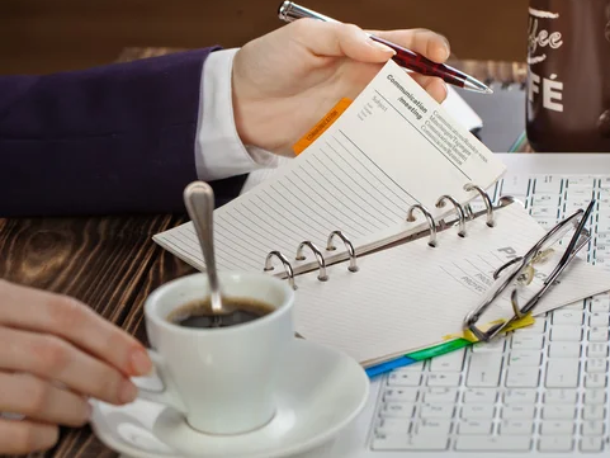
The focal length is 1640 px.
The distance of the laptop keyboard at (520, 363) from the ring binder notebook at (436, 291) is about 7.7 cm.
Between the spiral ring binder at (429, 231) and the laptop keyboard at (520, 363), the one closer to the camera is the laptop keyboard.
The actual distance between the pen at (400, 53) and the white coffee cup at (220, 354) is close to 33.7 cm.
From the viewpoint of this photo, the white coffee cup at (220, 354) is 72.7 cm away.
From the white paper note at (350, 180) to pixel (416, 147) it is 4.4 cm.
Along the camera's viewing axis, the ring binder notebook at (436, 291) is 86.8 cm out.
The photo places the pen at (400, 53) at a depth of 101.1 cm.
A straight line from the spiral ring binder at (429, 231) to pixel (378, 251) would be 4.0 cm long.
